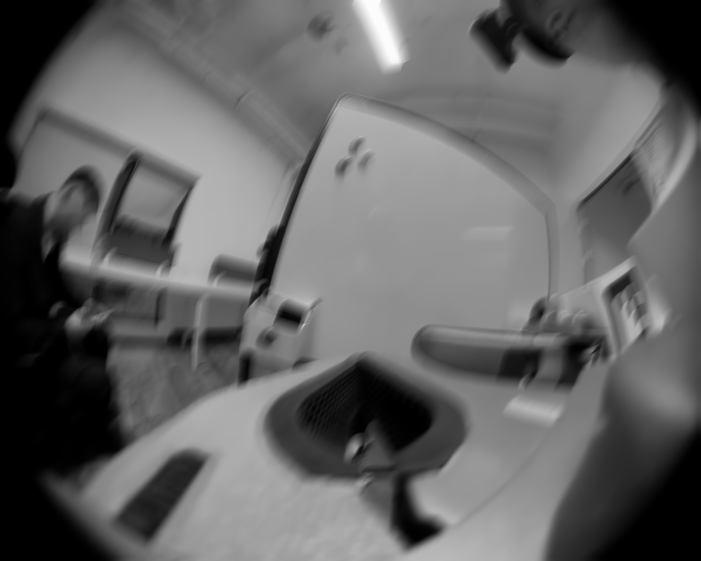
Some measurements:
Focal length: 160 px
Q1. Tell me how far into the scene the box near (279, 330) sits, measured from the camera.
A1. 286 millimeters

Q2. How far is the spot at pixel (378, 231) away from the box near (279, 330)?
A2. 324 millimeters

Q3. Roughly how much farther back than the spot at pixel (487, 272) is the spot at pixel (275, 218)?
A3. 1751 millimeters

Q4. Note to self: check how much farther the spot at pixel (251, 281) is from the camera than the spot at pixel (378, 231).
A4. 1566 millimeters

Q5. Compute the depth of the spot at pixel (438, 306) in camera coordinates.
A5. 429 millimeters

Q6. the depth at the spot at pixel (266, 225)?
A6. 2133 millimeters

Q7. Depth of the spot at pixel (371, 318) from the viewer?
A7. 407 millimeters

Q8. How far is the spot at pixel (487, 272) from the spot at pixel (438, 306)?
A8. 226 millimeters

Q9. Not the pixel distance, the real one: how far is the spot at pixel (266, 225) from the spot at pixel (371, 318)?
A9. 2311 millimeters

